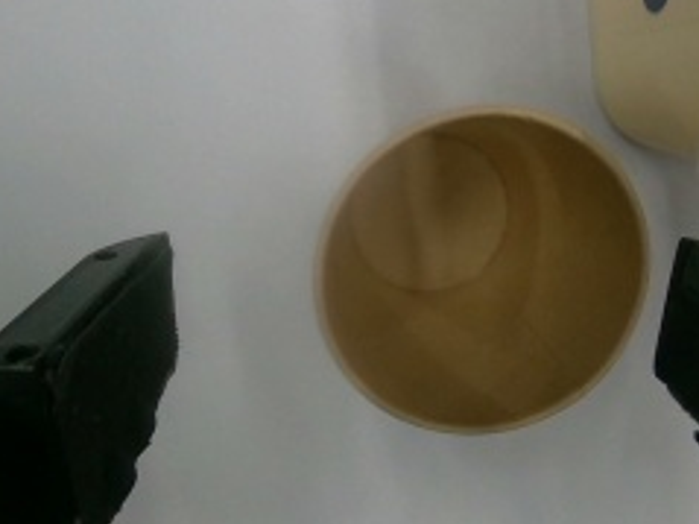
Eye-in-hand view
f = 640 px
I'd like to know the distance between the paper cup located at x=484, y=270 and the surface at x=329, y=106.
That's roughly 76 millimetres.
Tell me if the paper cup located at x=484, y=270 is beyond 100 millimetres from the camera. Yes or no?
Yes.
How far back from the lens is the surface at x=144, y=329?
Looks like 87 millimetres.
